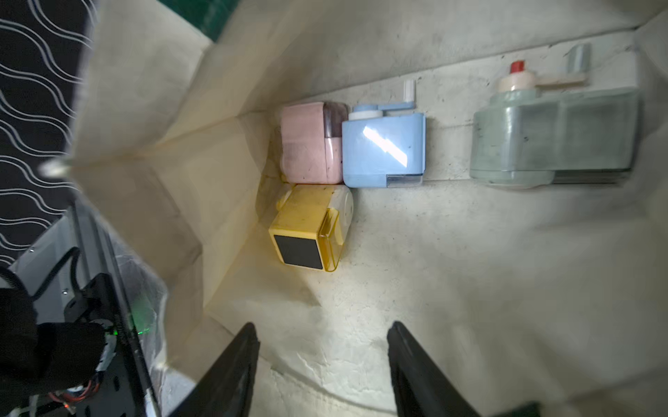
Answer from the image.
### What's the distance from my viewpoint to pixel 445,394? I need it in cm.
About 6.0 cm.

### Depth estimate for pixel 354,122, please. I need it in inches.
7.3 in or so.

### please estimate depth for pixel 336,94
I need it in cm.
21.9 cm.

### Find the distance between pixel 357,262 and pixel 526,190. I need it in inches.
Around 5.5 in.

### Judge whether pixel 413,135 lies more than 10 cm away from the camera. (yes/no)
Yes.

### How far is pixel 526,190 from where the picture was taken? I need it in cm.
It's about 17.2 cm away.

